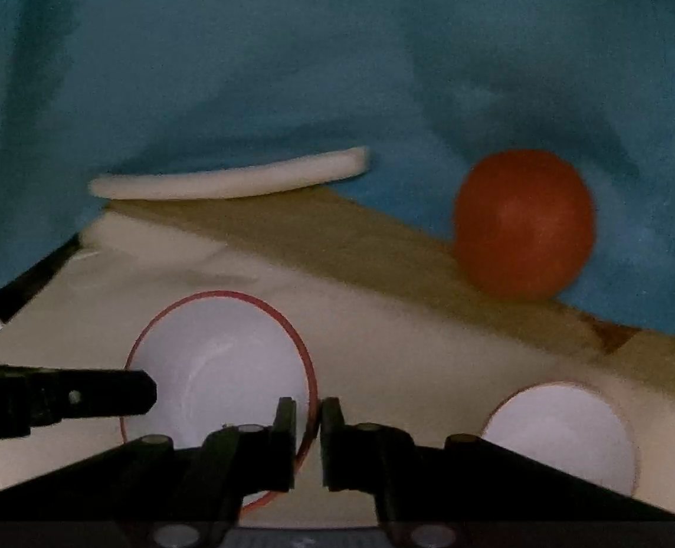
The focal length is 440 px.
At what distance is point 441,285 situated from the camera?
211 millimetres

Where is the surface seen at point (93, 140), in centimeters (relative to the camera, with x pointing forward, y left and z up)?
(28.5, 18.4, 10.6)

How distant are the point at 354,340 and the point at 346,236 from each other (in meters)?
0.064

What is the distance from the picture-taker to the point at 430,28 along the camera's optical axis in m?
0.176

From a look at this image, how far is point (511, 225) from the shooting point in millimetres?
164

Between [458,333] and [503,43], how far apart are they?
0.524ft

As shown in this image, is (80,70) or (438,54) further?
(80,70)

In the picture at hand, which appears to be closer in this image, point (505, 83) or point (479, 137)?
point (505, 83)

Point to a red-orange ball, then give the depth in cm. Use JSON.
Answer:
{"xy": [524, 223], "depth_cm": 16.1}

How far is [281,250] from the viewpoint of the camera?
24.8 cm

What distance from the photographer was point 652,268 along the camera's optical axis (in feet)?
0.585

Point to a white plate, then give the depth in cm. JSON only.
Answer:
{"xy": [222, 366], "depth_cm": 15.7}

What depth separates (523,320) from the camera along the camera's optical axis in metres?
0.190

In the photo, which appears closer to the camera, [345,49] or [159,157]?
[345,49]

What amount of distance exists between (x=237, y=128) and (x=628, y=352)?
10.44 inches

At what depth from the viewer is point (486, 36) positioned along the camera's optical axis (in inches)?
6.09

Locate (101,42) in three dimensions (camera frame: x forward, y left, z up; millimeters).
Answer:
(225, 149, 156)

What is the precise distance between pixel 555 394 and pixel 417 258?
10.0 cm

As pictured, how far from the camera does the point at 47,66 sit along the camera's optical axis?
22.5cm
